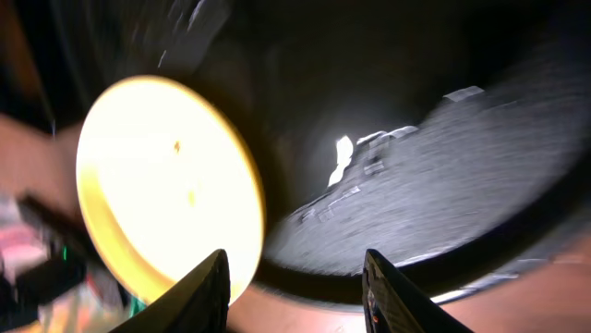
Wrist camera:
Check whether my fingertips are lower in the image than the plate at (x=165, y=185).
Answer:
yes
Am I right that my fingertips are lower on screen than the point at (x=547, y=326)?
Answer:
no
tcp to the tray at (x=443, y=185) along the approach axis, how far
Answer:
5.6 cm
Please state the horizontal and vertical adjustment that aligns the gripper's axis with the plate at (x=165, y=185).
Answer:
left by 10.7 cm / down by 4.8 cm
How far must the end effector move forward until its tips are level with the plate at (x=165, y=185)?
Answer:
14.7 cm
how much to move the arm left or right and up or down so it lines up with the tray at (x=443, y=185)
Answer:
right by 7.3 cm / up by 0.2 cm
